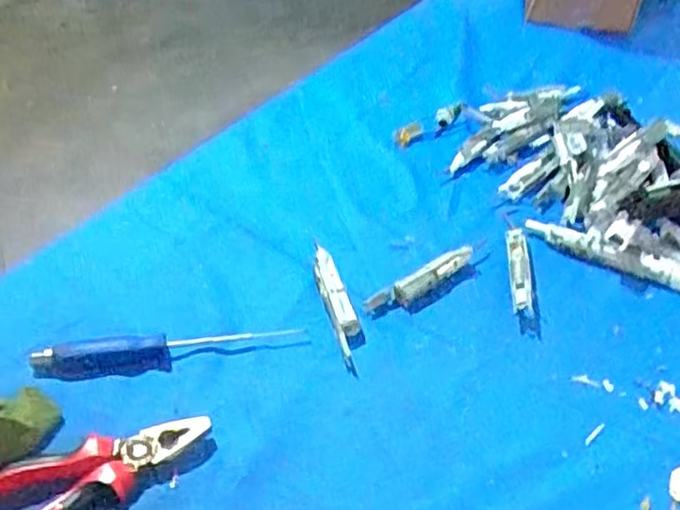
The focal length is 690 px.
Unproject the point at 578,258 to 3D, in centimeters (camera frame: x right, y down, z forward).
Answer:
(21.7, 0.4, 62.1)

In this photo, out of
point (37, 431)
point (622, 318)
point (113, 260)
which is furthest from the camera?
point (113, 260)

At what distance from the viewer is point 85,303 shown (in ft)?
2.098

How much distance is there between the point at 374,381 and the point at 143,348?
171 millimetres

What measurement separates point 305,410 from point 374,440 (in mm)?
54

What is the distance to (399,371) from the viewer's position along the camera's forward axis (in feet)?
1.697

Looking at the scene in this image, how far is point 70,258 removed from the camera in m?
0.624

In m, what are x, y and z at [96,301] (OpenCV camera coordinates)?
(-0.220, 0.042, 0.635)

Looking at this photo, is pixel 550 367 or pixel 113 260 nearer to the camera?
pixel 550 367

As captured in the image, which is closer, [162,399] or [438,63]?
[162,399]

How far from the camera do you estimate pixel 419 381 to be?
20.10 inches

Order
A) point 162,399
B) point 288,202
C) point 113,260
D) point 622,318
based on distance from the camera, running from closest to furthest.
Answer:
point 162,399, point 622,318, point 113,260, point 288,202

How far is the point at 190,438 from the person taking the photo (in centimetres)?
45.1

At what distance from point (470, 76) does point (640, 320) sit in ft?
1.764

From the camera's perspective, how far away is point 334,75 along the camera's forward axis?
0.851m

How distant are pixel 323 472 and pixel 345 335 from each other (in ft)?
0.364

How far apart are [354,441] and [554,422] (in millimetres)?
143

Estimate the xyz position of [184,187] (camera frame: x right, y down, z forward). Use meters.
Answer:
(-0.137, -0.059, 0.615)

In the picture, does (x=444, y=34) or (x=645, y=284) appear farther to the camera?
(x=444, y=34)

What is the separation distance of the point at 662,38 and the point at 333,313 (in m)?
0.754

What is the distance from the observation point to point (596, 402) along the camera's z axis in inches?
19.59

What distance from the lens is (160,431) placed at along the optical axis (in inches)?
17.60

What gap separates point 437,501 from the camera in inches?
17.49
